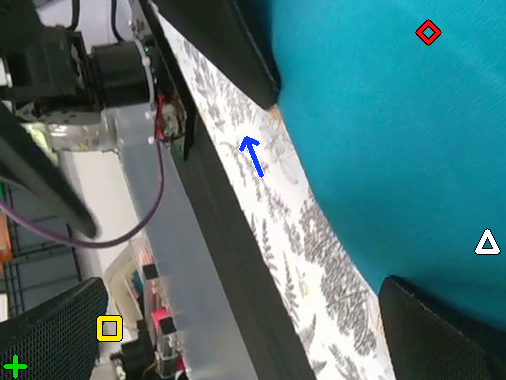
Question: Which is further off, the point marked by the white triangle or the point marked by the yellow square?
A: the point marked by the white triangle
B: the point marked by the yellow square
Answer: B

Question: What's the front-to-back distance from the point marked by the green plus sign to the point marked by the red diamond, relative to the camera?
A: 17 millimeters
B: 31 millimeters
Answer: B

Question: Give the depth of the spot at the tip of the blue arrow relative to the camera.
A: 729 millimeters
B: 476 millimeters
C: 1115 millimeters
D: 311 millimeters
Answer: D

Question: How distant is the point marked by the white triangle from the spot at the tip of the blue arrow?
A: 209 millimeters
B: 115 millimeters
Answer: A

